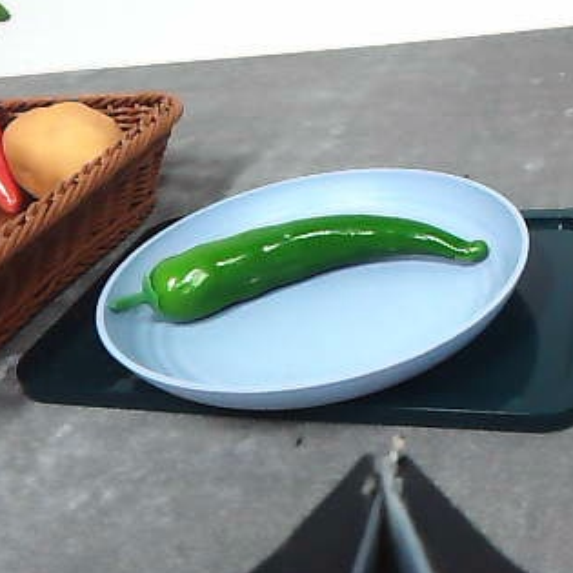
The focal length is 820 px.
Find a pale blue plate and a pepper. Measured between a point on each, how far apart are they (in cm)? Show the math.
Pale blue plate: at (335, 337), depth ≈ 36.8 cm
Pepper: at (221, 273), depth ≈ 38.6 cm
Difference across the image ≈ 6.2 cm
Depth difference = 38.6 - 36.8 = 1.8 cm
Total distance = sqrt(difference across the image^2 + depth difference^2) = sqrt(6.2^2 + 1.8^2) = 6.5 cm
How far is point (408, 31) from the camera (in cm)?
73.7
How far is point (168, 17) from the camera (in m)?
0.780
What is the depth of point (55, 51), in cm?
82.9
